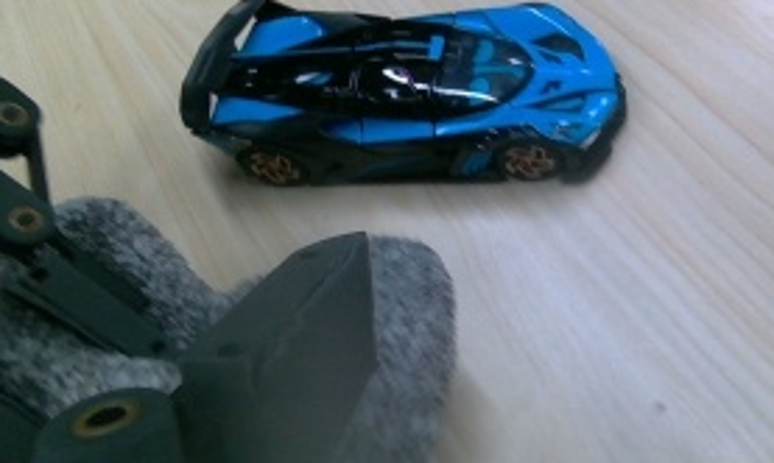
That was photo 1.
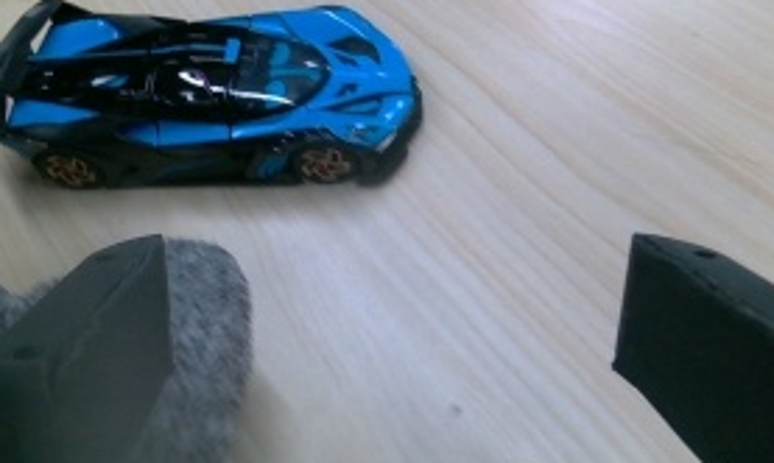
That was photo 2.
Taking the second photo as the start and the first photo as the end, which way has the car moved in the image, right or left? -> Right
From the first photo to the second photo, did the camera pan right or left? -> Right
